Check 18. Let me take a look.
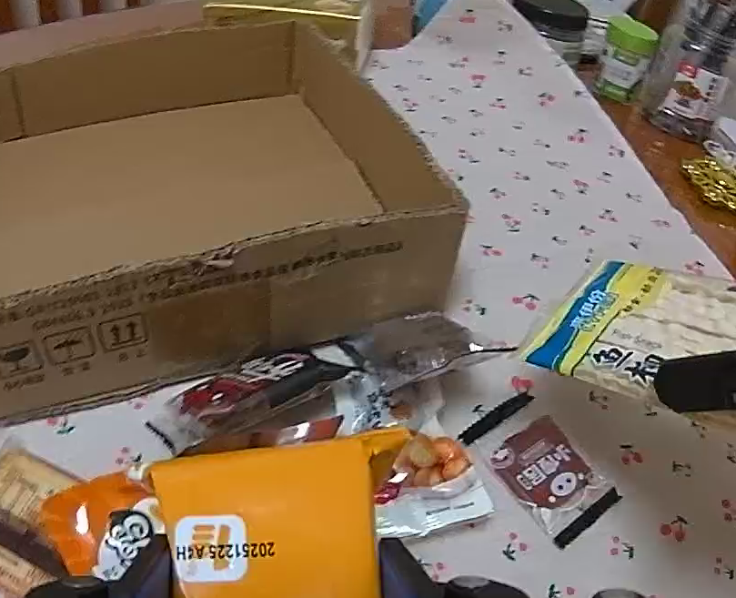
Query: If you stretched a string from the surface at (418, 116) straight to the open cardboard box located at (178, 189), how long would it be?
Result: roughly 0.212 meters
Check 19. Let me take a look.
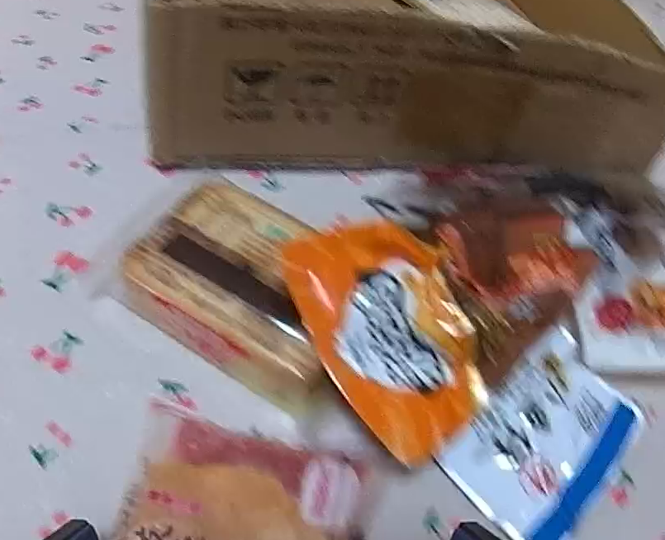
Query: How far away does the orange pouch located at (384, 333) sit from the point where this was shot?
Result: I'd say 0.190 meters.
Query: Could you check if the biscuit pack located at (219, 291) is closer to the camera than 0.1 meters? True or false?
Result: False.
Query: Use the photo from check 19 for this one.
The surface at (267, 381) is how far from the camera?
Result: It's about 0.183 meters away.
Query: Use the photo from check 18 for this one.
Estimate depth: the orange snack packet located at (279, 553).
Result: 0.132 meters, roughly.
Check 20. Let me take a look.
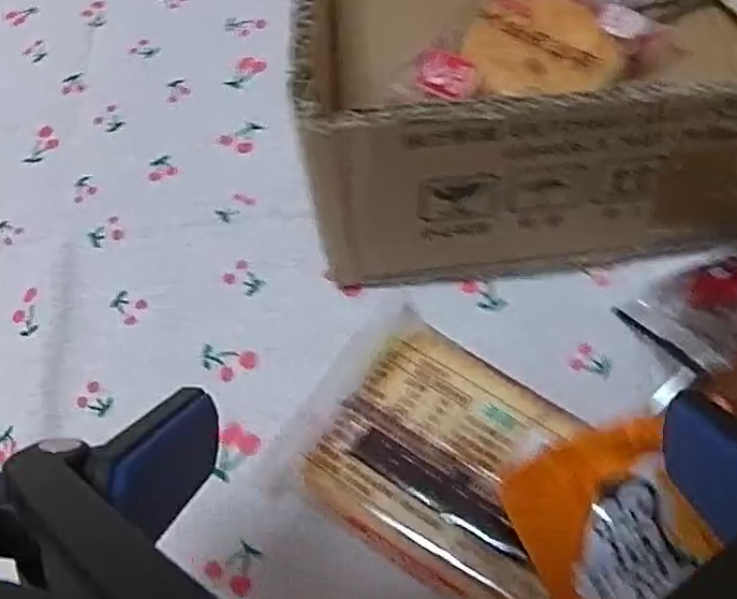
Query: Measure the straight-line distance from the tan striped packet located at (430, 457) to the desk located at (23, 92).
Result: They're about 0.226 meters apart.
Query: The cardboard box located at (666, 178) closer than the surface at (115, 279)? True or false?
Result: True.
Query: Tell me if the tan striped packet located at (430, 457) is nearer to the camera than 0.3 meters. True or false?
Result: True.
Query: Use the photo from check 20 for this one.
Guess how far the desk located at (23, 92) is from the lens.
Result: About 0.303 meters from the camera.
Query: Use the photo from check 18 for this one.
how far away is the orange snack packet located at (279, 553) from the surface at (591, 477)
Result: I'd say 0.217 meters.
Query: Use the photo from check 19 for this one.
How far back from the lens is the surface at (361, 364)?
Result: 0.183 meters, roughly.
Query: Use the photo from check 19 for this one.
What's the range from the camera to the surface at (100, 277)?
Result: The depth is 0.206 meters.
